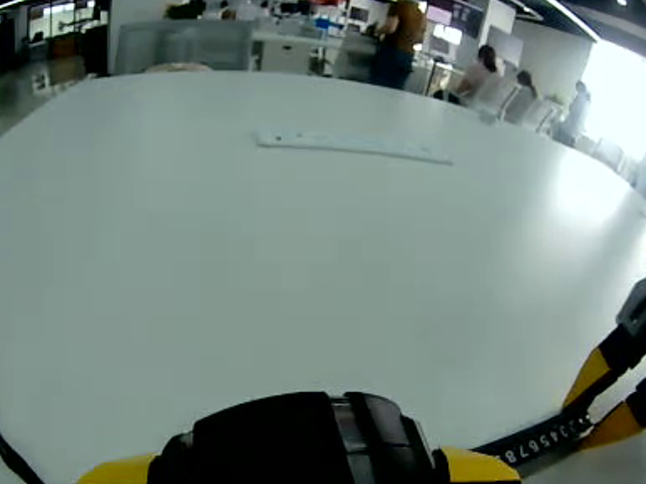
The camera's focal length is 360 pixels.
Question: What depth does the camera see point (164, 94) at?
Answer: about 24.3 inches

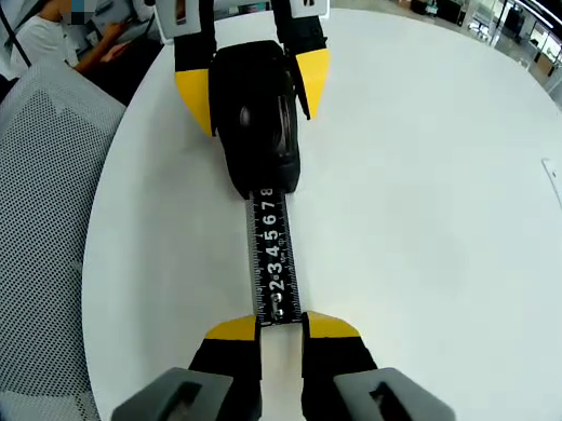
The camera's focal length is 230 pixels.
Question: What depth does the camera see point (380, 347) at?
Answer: about 4.4 inches

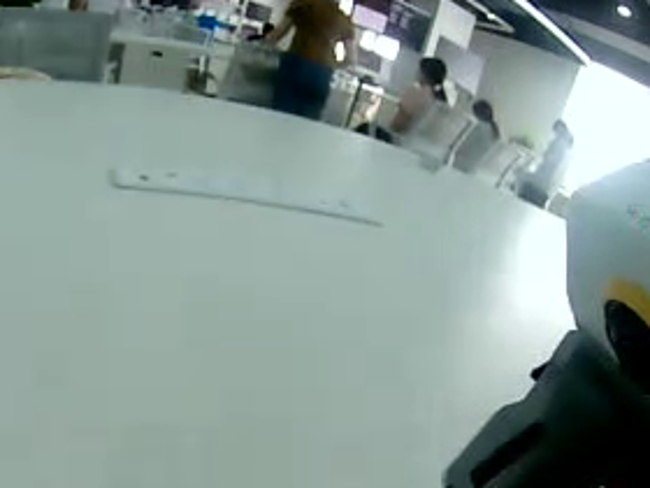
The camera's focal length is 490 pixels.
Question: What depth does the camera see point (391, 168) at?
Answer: about 37.7 inches

